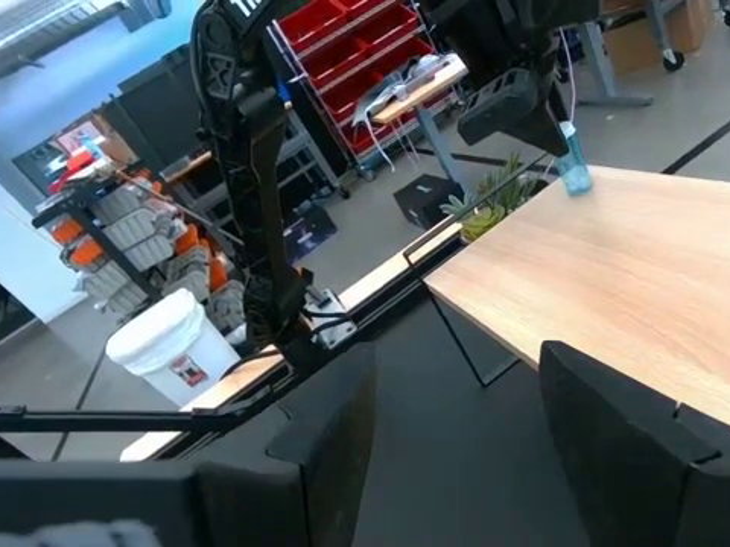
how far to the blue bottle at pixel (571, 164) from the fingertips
Distance is 359 millimeters.

